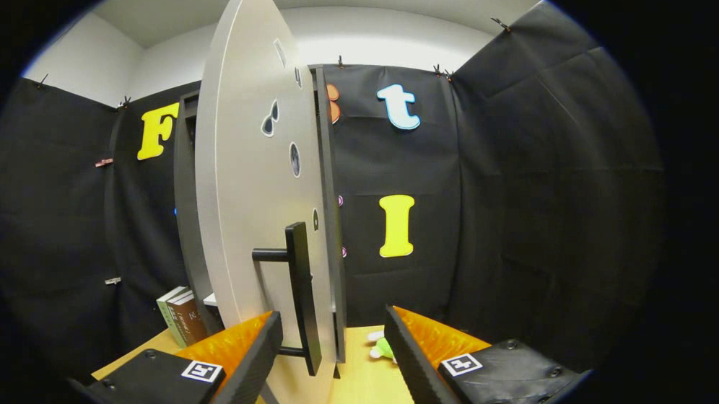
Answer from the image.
Which is at a greater distance from the camera, the spot at pixel [197, 284] or the spot at pixel [415, 89]?
The spot at pixel [415, 89]
Calculate the distance from the spot at pixel [444, 155] to the spot at pixel [234, 355].
48.4 inches
Distance of the spot at pixel [398, 240] relative to the spot at pixel [515, 122]?
32.1 inches
So how far away from us is the spot at pixel [515, 122] in this picture?
29.8 inches
In terms of distance from the camera, by what margin does the spot at pixel [398, 240] exceed the spot at pixel [234, 355]?
40.4 inches
Estimate the distance between the camera and the spot at pixel [444, 155].
45.0 inches
What distance separates the spot at pixel [365, 115] from the camera?
41.5 inches
